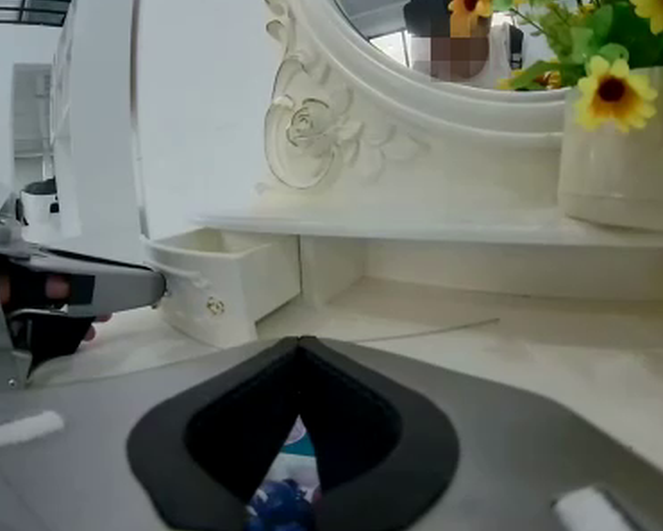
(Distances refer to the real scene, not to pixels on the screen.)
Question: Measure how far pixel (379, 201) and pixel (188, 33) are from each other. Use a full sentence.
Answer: The distance from pixel (379, 201) to pixel (188, 33) is 746 mm.

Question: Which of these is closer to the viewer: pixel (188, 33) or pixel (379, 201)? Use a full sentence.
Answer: For pixel (188, 33) versus pixel (379, 201), closer to the camera is pixel (379, 201).

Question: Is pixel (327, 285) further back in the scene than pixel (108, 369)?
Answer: yes

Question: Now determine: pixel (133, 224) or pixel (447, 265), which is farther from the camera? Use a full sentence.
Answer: Out of pixel (133, 224) and pixel (447, 265), the one further from the camera is pixel (133, 224).

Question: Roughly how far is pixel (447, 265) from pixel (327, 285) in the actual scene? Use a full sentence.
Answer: The distance of pixel (447, 265) from pixel (327, 285) is about 125 mm.

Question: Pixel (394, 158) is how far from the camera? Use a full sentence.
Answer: In this image, the depth of pixel (394, 158) is roughly 271 mm.

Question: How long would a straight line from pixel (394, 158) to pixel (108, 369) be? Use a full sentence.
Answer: A string stretched from pixel (394, 158) to pixel (108, 369) would measure 321 mm.

